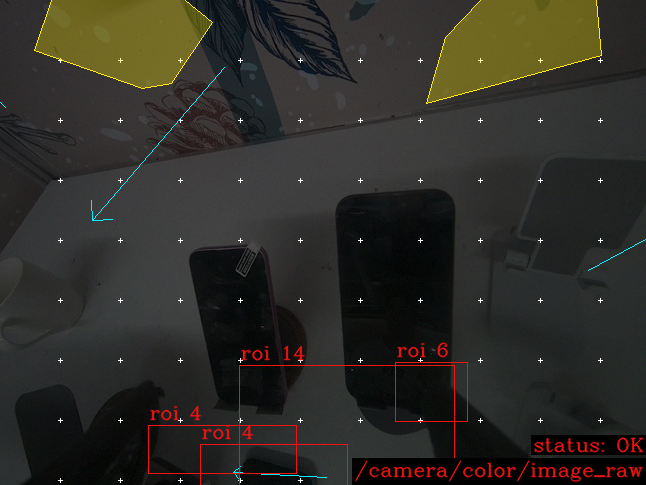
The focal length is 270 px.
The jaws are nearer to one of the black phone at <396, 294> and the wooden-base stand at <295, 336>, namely the black phone.
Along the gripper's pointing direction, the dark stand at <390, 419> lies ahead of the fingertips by 89 millimetres.
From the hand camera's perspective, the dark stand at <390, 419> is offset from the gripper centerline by 162 millimetres down.
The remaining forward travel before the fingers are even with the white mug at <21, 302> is 211 millimetres.
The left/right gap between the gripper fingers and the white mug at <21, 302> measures 338 millimetres to the left.
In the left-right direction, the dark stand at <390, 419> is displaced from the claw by 90 millimetres to the right.
